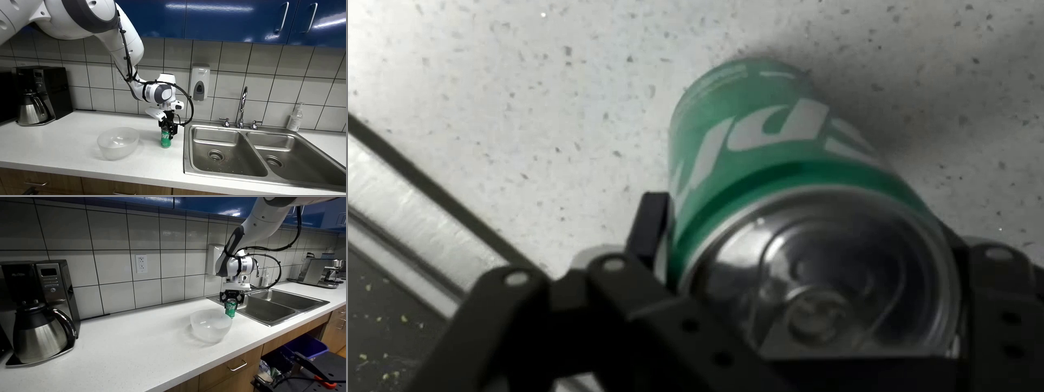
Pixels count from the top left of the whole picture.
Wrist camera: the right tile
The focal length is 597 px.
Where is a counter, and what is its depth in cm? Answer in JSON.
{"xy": [526, 33], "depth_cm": 20.7}
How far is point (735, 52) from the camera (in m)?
0.21
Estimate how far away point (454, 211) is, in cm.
23.2
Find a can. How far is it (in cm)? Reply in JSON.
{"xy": [815, 203], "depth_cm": 12.1}
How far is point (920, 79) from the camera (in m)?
0.21
